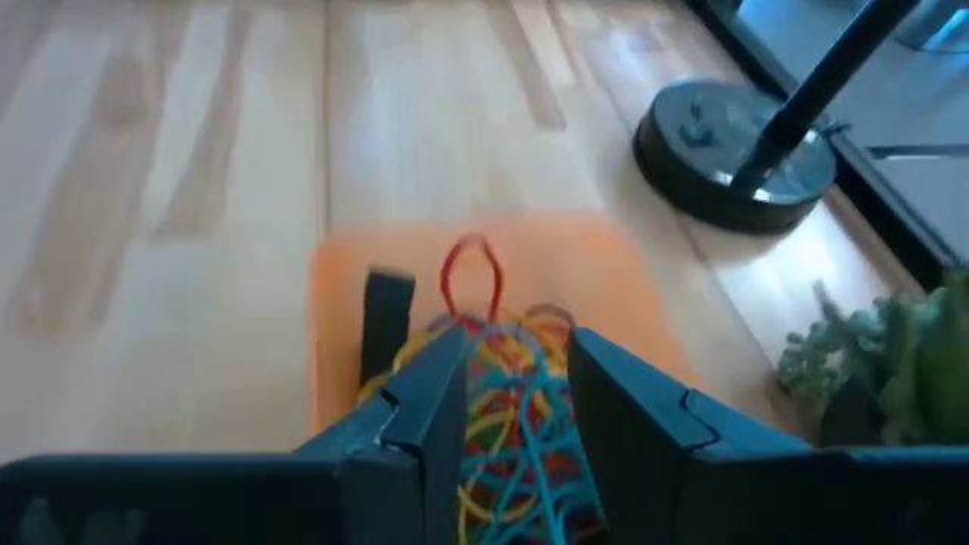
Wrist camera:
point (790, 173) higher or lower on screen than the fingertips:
higher
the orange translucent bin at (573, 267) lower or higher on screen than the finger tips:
higher
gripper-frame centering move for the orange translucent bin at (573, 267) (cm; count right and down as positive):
[+4.0, +4.0]
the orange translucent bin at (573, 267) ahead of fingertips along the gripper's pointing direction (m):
0.162
